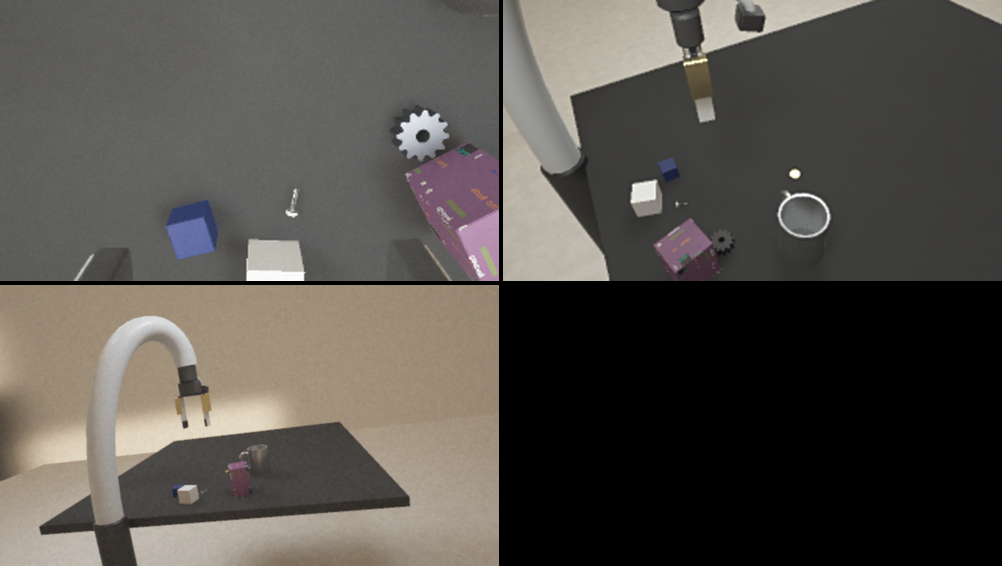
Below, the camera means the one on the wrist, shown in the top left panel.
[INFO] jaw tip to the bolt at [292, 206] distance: 8.7 inches
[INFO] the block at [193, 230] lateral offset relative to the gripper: left by 2.0 inches
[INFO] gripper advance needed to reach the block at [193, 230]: 7.1 inches
